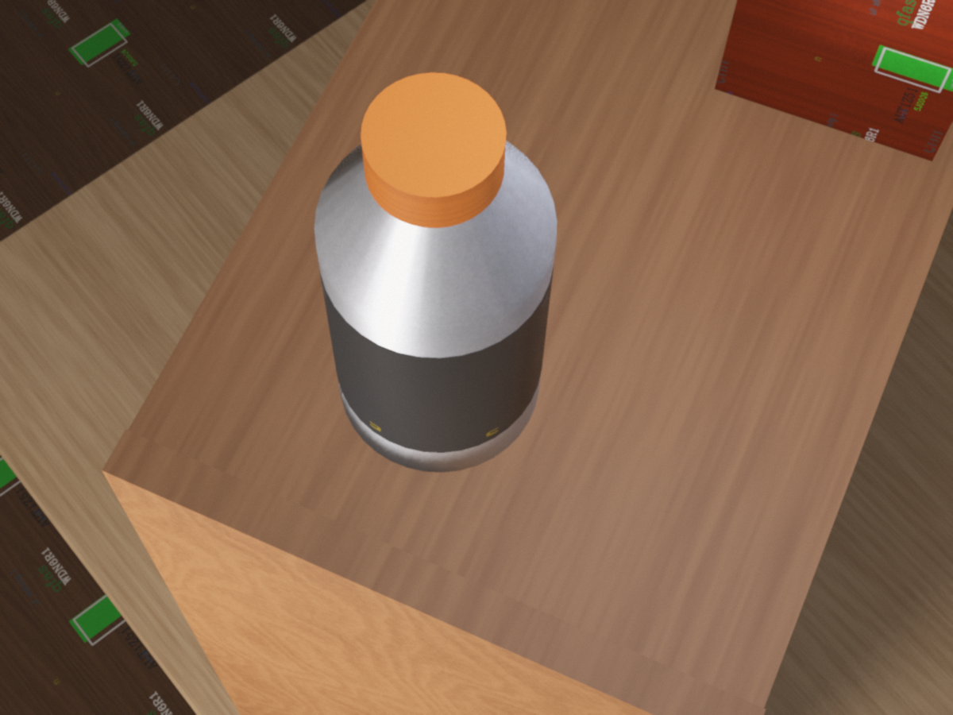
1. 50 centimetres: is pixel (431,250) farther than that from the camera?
no
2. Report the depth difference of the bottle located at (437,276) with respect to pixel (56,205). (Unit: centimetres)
roughly -79.4 centimetres
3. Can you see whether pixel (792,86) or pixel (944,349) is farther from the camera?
pixel (944,349)
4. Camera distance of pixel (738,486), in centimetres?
roughly 44.3 centimetres
